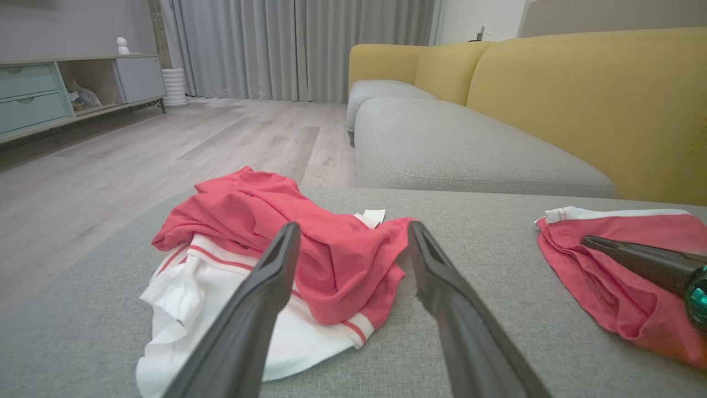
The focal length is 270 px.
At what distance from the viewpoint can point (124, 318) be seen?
0.193 metres

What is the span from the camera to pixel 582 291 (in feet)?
0.697

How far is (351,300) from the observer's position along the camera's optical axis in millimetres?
178

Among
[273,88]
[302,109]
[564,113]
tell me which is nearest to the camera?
[564,113]

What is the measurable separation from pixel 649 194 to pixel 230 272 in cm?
85.2

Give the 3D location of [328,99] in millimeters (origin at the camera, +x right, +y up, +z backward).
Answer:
(-334, 1455, -3504)

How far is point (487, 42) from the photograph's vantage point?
144.6 cm

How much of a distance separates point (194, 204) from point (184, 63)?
4.009 metres

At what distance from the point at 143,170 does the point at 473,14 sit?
2.561m

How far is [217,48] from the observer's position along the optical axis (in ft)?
10.398

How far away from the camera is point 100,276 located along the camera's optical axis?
0.237m

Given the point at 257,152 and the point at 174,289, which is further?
the point at 257,152

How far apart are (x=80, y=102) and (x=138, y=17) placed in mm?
1299

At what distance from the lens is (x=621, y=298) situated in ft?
0.610

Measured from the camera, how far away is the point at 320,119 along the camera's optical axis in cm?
257.9

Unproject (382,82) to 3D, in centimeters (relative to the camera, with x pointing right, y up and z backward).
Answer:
(24.0, 108.4, -225.9)

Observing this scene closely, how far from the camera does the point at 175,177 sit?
1.286 meters

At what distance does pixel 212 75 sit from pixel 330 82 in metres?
1.459

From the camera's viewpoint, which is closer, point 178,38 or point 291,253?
point 291,253

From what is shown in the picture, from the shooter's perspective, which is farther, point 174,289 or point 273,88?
point 273,88

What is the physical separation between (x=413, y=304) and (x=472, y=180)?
0.441 metres

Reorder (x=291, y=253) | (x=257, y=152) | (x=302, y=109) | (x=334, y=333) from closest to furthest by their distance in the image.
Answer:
1. (x=291, y=253)
2. (x=334, y=333)
3. (x=257, y=152)
4. (x=302, y=109)

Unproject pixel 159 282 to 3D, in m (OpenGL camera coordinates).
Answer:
(-0.130, -0.048, -0.175)
